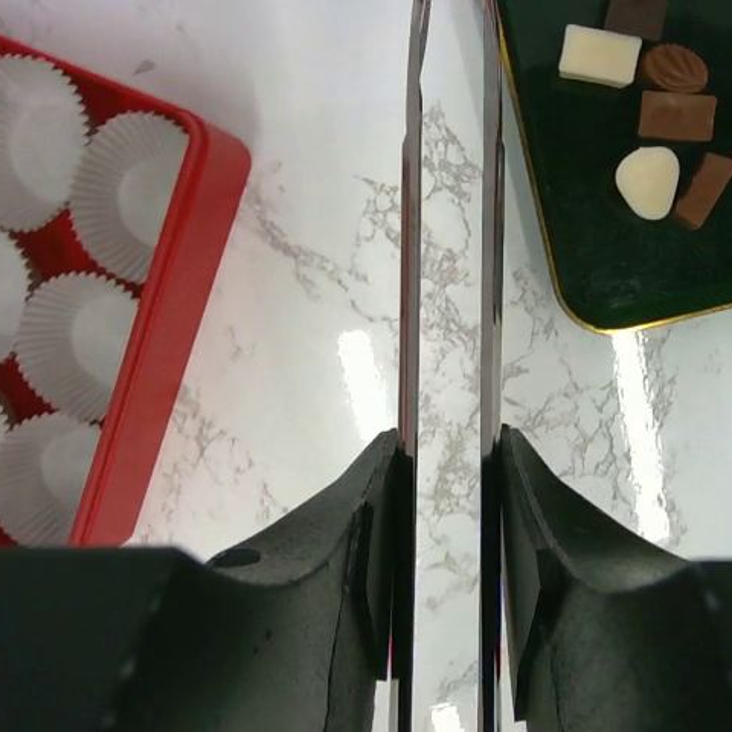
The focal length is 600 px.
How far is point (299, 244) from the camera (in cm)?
32.1
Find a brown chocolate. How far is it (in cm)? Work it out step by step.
Location: (682, 118)
Opposite edges: (640, 114), (712, 119)
Span in the image = sqrt((712 - 640)^2 + (119 - 114)^2) = 72 px
Physical span ≈ 3.5 cm
Depth = focal length * physical span / span in the image = 600 * 3.5 / 72 = 29.2 cm
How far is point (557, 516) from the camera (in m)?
0.091
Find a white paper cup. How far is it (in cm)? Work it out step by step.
Location: (22, 110)
Opposite edges: (23, 57), (23, 229)
Span in the image = 229 - 57 = 172 px
Physical span ≈ 8.0 cm
Depth = focal length * physical span / span in the image = 600 * 8.0 / 172 = 27.9 cm
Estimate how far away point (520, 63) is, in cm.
30.0
